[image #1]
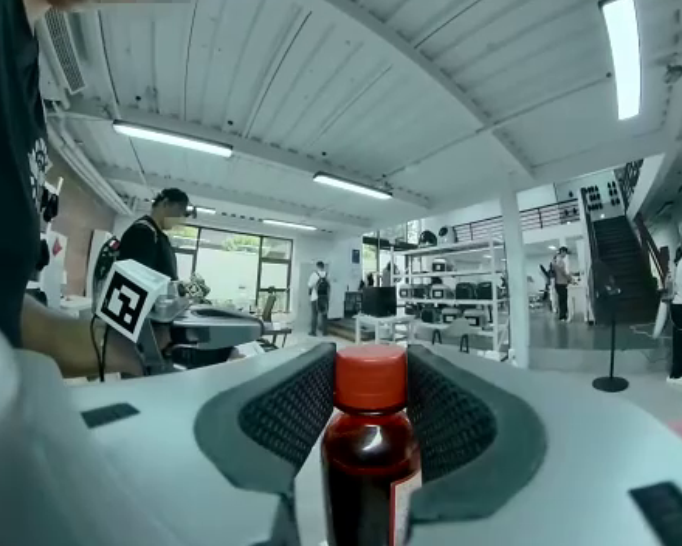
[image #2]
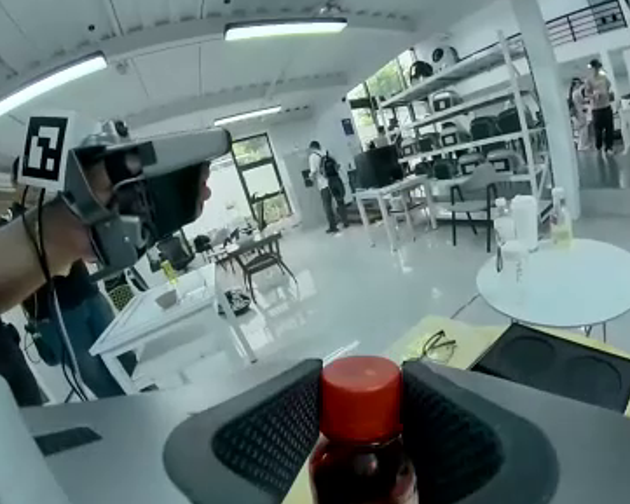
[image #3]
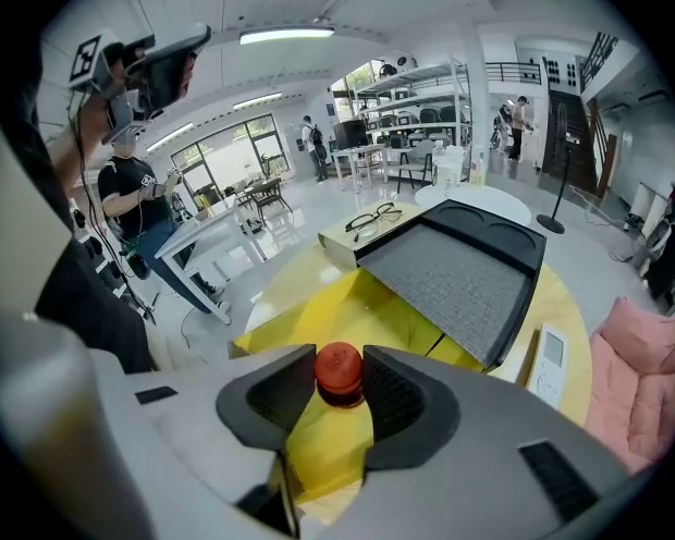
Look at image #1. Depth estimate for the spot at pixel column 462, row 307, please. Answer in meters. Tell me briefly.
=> Estimated at 3.6m.
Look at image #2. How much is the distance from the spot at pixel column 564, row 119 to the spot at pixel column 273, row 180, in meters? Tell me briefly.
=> Estimated: 5.0m.
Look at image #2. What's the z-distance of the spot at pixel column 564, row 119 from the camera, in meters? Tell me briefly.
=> It's about 1.7m away.
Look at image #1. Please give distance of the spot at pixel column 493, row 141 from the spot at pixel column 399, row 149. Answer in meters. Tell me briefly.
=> Around 1.2m.
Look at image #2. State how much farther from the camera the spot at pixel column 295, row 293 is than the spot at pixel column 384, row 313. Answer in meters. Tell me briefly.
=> by 1.1m
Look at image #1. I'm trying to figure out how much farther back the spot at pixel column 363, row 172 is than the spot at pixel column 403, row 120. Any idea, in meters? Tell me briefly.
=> That's about 1.3m.
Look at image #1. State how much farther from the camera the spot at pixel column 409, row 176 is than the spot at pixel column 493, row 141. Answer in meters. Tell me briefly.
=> It's 1.5m farther away.
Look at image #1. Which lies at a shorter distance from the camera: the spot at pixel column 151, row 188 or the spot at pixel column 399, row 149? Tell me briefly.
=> The spot at pixel column 399, row 149 is nearer.
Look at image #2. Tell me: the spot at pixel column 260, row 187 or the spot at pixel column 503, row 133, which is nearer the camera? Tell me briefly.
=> That's the spot at pixel column 503, row 133.
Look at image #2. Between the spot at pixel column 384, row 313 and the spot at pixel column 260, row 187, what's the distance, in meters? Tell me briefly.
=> The distance is about 4.2m.
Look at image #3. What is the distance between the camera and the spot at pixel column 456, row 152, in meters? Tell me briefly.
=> Roughly 0.6m from the viewpoint.
